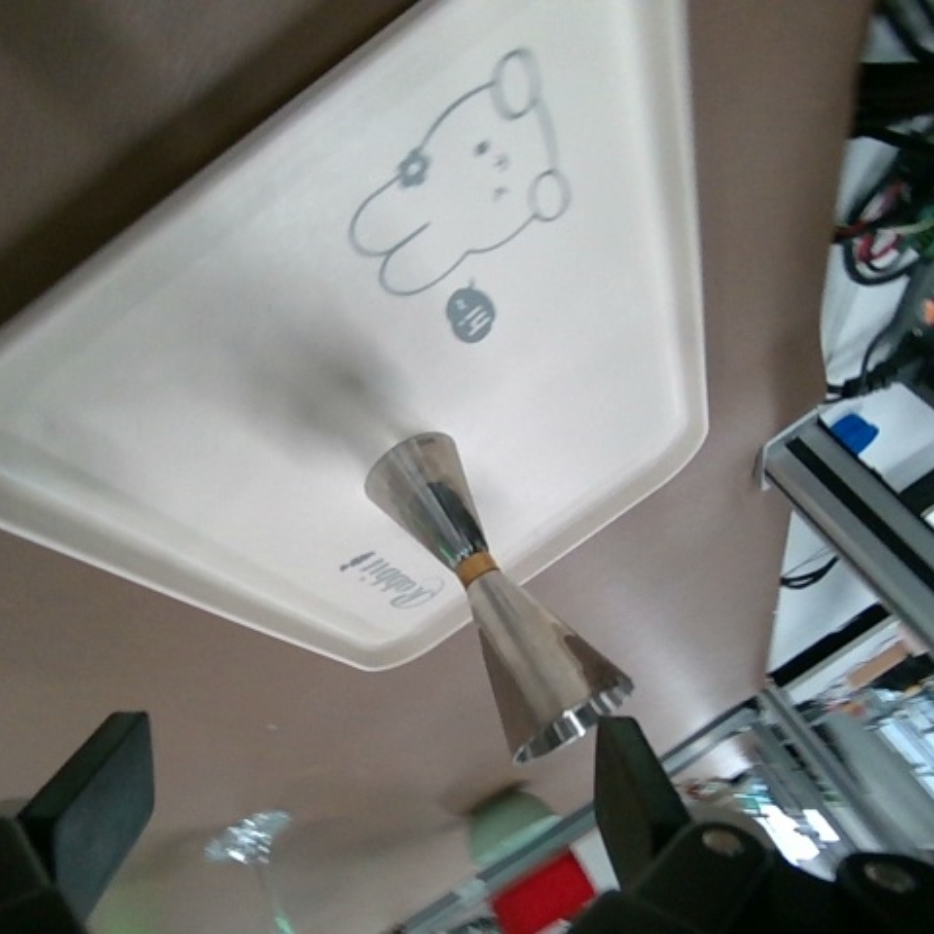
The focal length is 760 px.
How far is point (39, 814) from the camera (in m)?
0.116
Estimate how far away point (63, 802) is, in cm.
11.7
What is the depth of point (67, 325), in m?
0.180
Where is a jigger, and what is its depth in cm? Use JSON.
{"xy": [555, 685], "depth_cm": 23.1}
